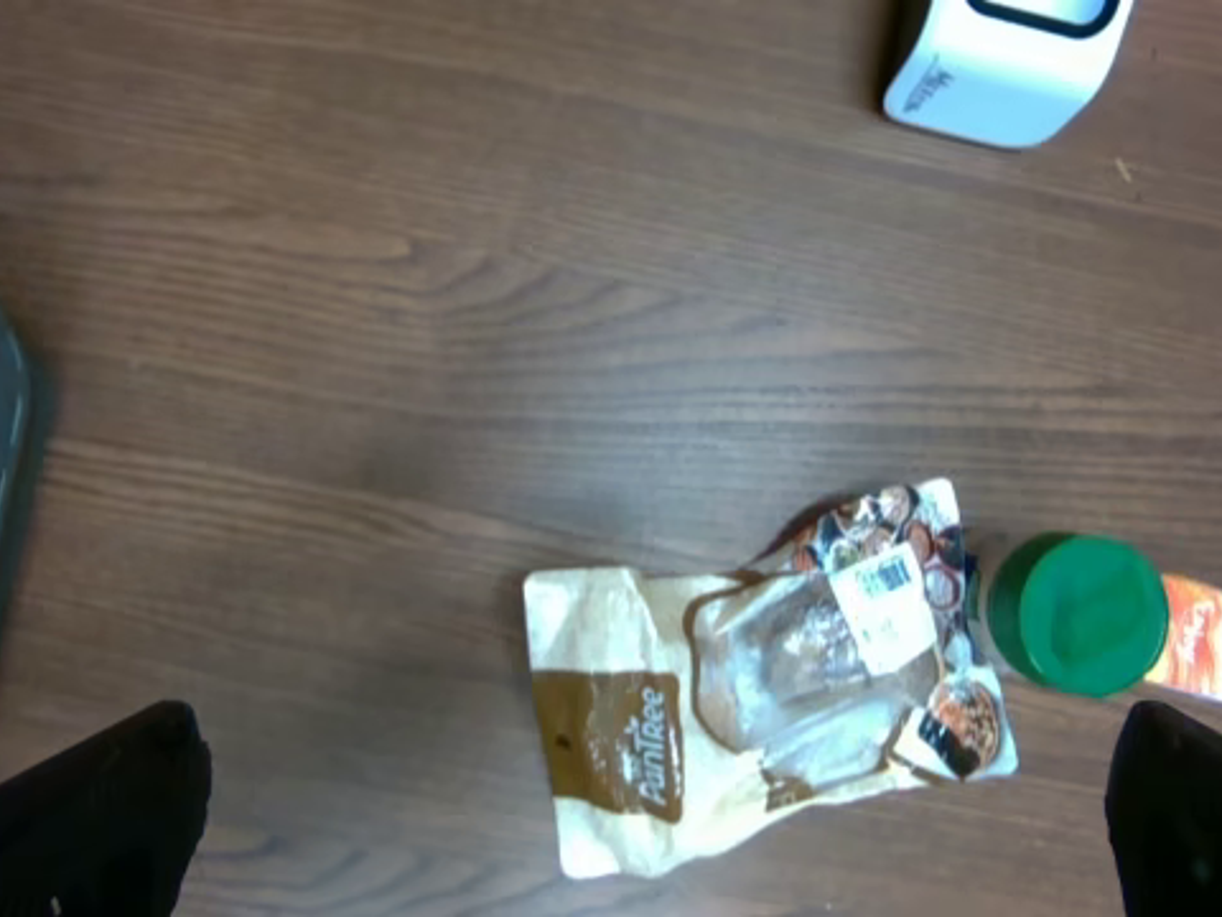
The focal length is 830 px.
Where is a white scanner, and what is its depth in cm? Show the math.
Position in the image: (1006, 62)
Endpoints: (897, 73), (1106, 73)
Size in pixels = 1106 − 897 = 209 px
True size ≈ 9.2 cm
Depth = focal length × true size ÷ size in pixels = 830 × 9.2 ÷ 209 = 36.5 cm
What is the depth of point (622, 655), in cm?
35.5
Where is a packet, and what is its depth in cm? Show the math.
Position in the image: (762, 691)
Endpoints: (544, 736), (965, 636)
Size in pixels = √((965 − 544)² + (736 − 636)²) = 433 px
True size ≈ 19.7 cm
Depth = focal length × true size ÷ size in pixels = 830 × 19.7 ÷ 433 = 37.8 cm
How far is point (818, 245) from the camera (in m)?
0.42
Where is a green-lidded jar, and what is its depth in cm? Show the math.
Position in the image: (1075, 599)
Endpoints: (980, 602), (1167, 625)
Size in pixels = √((1167 − 980)² + (625 − 602)²) = 188 px
True size ≈ 7.3 cm
Depth = focal length × true size ÷ size in pixels = 830 × 7.3 ÷ 188 = 32.2 cm
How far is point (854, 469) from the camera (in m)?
0.41
